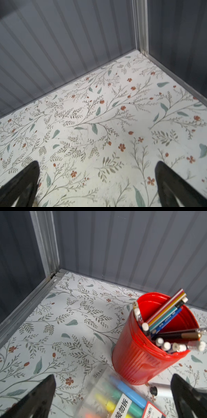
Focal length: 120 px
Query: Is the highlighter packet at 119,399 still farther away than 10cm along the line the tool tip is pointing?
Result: no
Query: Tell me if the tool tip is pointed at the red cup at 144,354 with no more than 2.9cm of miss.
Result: no
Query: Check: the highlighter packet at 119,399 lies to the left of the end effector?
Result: no
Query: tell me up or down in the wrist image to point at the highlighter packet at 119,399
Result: Down, toward the highlighter packet at 119,399.
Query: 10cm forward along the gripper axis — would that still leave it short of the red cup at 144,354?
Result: no
